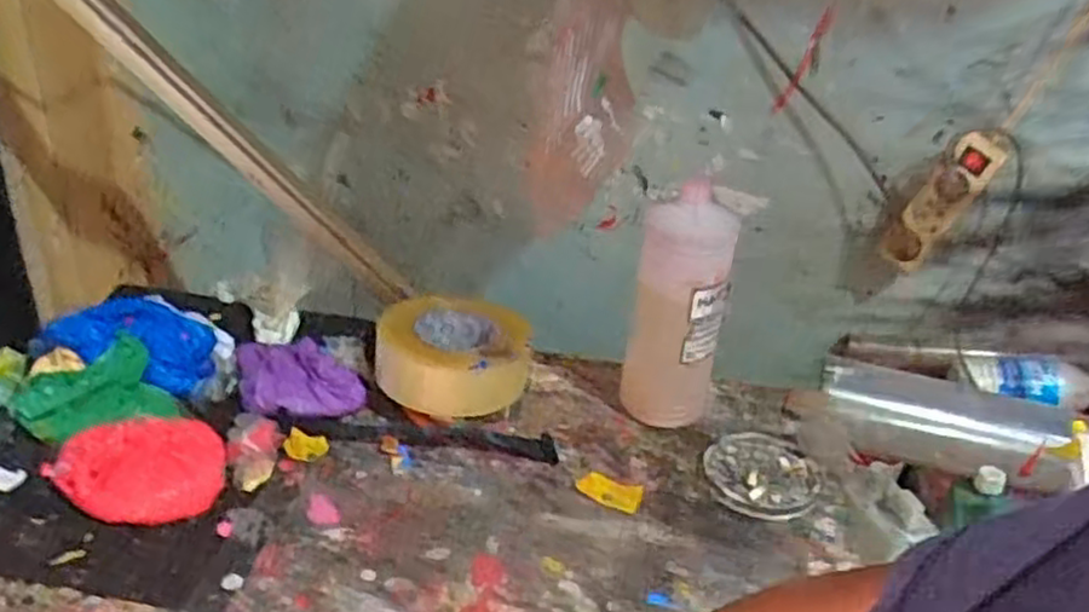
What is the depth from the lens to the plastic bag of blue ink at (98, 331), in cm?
78.4
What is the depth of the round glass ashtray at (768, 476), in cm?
74.6
